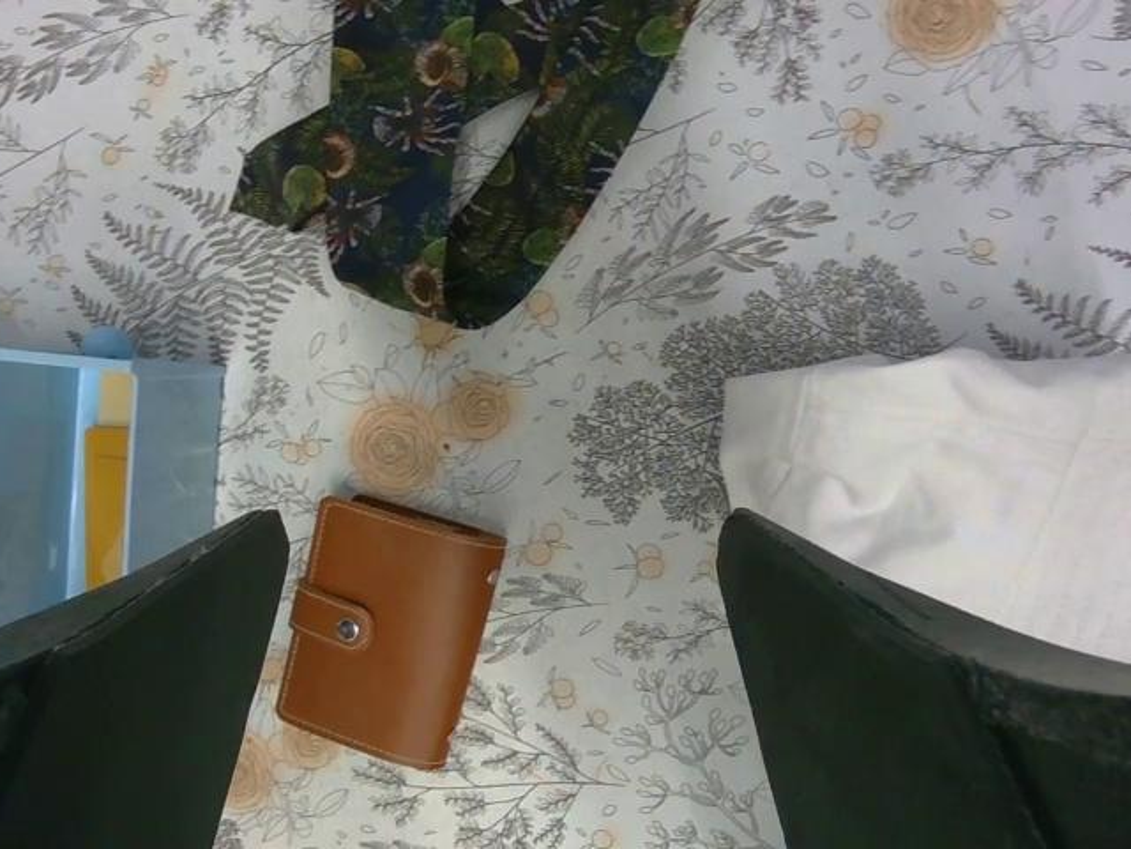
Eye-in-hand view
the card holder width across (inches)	3
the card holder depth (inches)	13
